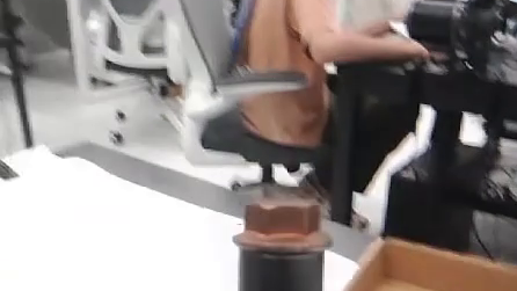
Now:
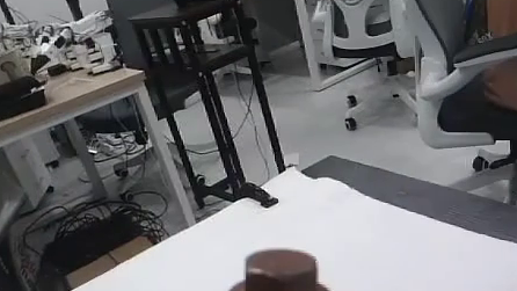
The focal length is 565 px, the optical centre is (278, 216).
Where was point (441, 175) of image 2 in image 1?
hidden
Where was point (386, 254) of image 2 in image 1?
[130, 227]
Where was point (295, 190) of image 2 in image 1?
[40, 166]
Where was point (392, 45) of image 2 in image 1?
[165, 70]
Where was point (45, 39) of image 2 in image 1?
out of view
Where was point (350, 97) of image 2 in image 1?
[119, 114]
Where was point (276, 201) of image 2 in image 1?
[17, 175]
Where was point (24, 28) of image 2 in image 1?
out of view
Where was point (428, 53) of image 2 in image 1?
[196, 77]
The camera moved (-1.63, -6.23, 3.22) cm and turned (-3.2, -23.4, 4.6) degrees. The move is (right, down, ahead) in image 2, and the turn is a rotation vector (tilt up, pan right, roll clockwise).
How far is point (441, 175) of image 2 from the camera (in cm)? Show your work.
In image 1: hidden, so can't triangulate
Estimated depth ≈ 220.5 cm
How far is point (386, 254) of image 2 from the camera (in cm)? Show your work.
In image 1: (130, 227)
Lens distortion: small
Corrected for the turn = (130, 227) rotated by (3.2, 23.4, -4.6) degrees = (365, 197)
Shift in y = 197 − 254 = -57 px
Pixels from centre = 197 − 216 = -19 px
Depth = (focal length × move down − pixels from centre × move ahead) ÷ shift = (565 × (-6.23) − (-19) × 3.22) ÷ (-57) = (-3519.95 − (-61.18)) ÷ (-57) = -3458.77 ÷ (-57) = 60.7 cm
